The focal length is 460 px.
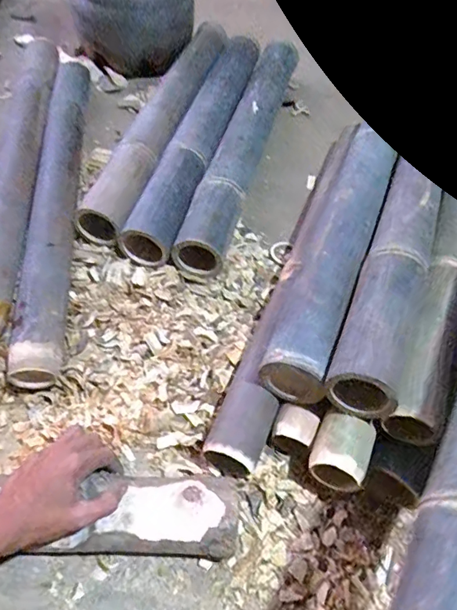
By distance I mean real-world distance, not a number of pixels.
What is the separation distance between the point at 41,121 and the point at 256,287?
16.47 inches

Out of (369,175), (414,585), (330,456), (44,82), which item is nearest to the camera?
(414,585)

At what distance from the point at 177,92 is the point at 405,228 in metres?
0.443

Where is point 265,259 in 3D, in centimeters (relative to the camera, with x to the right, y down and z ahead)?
(5.6, -6.8, 69.1)

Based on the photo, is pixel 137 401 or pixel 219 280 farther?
pixel 219 280

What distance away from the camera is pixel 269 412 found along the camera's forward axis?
0.521m

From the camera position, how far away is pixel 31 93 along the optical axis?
732 millimetres

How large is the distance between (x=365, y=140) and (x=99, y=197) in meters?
0.389

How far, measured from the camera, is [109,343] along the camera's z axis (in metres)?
0.589

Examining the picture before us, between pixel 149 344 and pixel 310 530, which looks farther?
pixel 149 344

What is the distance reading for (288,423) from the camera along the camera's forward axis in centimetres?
50.5

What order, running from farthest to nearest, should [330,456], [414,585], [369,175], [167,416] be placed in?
[369,175] > [167,416] > [330,456] > [414,585]

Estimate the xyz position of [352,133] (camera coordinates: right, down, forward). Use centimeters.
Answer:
(19.9, -27.5, 74.1)

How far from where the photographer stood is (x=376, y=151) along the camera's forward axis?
2.166ft

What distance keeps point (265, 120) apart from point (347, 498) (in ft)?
1.900

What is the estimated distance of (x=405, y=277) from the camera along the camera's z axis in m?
0.498

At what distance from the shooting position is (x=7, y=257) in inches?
23.08

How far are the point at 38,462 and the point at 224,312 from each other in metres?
0.288

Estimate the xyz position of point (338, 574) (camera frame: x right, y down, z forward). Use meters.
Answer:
(0.113, 0.277, 0.476)

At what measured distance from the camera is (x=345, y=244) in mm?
555

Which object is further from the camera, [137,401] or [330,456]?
[137,401]

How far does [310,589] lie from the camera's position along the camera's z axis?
469 mm

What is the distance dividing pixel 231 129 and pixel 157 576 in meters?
0.626
